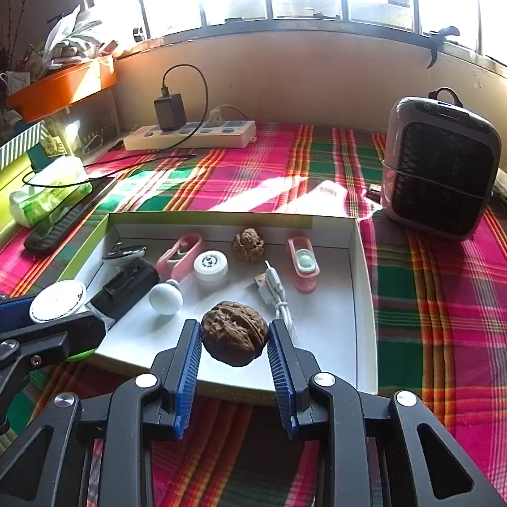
Teleop here, how wide is the white cap located at (212, 264) so I can set the jaws in metres? -> 0.026 m.
Width across the walnut located at (234, 332), please. (Unit: metres) -> 0.029 m.
Give me the depth of the walnut located at (234, 332). (Unit: metres) -> 0.107 m.
Estimate, in the real 3D scene, the distance from the power strip located at (232, 134) to the walnut located at (234, 332). (Unit: metres) -> 0.379 m.
Camera-to-white cap located at (212, 264) range in metres? -> 0.218 m.
